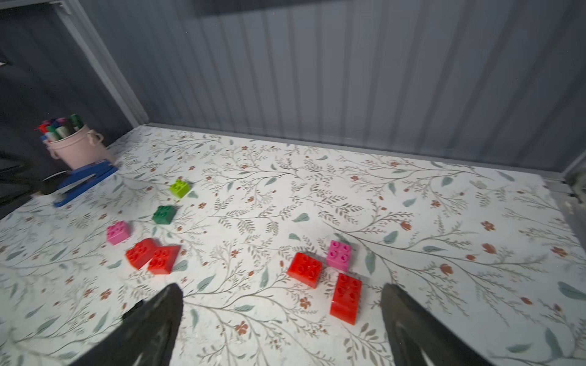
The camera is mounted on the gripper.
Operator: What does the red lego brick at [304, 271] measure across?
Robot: Looks like 1.7 inches.
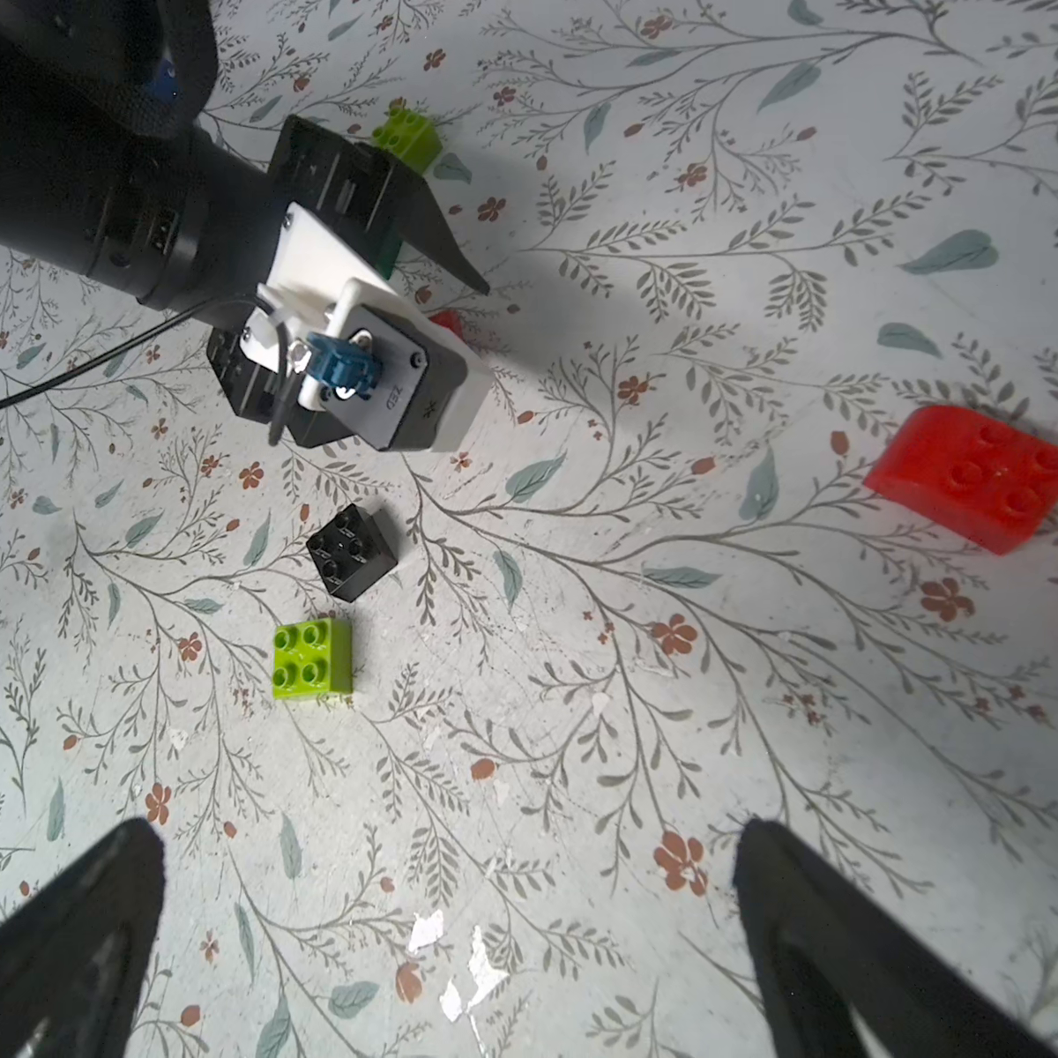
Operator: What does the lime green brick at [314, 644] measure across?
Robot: Looks like 1.4 inches.
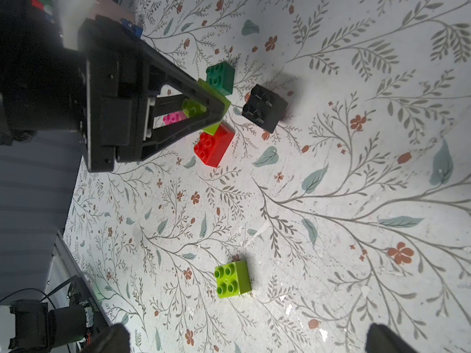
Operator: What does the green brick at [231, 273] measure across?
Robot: Looks like 1.4 inches.
